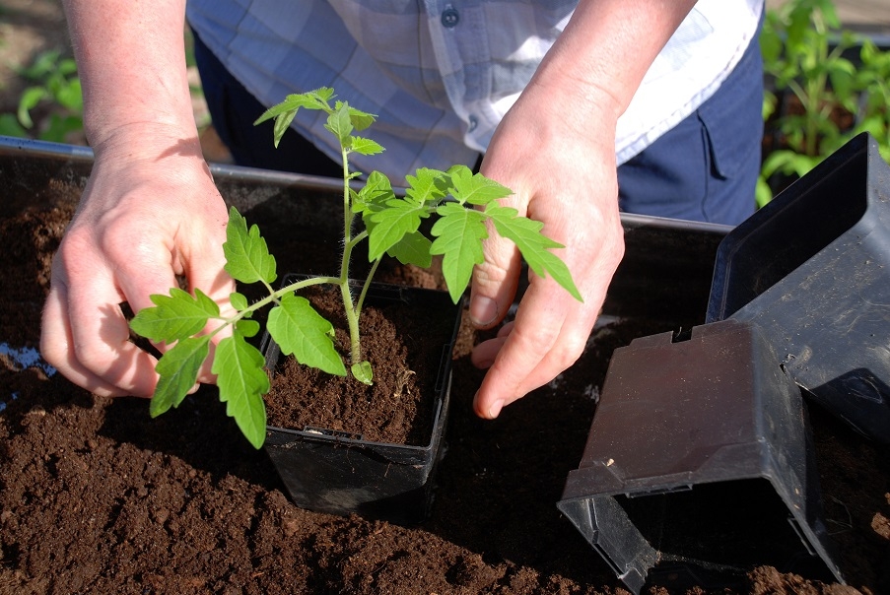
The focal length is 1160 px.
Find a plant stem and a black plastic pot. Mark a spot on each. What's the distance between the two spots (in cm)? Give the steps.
Plant stem: pixel (345, 267), depth ~ 55.2 cm
Black plastic pot: pixel (358, 458), depth ~ 56.1 cm
Difference across the image ~ 9.3 cm
Depth difference = 56.1 - 55.2 = 0.9 cm
Straight-line distance = sqrt(difference across the image**2 + depth difference**2) = sqrt(9.3**2 + 0.9**2) = 9.3 cm
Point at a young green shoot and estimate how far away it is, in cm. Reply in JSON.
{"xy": [296, 312], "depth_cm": 51.7}
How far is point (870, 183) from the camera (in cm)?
55.9
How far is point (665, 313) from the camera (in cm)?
71.1
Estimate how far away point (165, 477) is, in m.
0.622
